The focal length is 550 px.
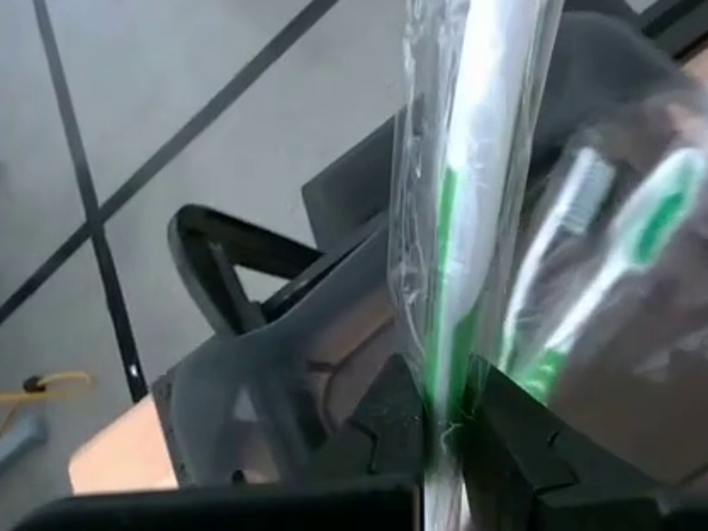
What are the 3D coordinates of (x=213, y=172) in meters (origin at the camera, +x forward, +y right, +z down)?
(1.594, -0.397, -0.264)

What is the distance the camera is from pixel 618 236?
0.200m

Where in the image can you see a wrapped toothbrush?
(472, 155)

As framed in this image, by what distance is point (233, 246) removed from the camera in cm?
29.7

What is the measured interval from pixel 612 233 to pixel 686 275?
1.18 inches

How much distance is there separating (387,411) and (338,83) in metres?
1.420

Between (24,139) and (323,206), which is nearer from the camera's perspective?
(323,206)

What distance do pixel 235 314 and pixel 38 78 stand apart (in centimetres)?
246.9

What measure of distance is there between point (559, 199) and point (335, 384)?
0.129 metres

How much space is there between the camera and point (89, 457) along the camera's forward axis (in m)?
0.347

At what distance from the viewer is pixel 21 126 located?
7.401 ft

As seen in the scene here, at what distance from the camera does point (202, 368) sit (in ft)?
0.679

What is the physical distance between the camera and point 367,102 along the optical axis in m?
1.350

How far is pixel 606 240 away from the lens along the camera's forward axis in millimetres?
201

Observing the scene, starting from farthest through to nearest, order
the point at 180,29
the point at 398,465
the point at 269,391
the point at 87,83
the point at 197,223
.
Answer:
1. the point at 87,83
2. the point at 180,29
3. the point at 197,223
4. the point at 269,391
5. the point at 398,465

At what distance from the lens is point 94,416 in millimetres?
1613

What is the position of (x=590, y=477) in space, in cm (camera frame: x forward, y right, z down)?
(5.9, 2.6, 2.4)

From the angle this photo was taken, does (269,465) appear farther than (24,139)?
No
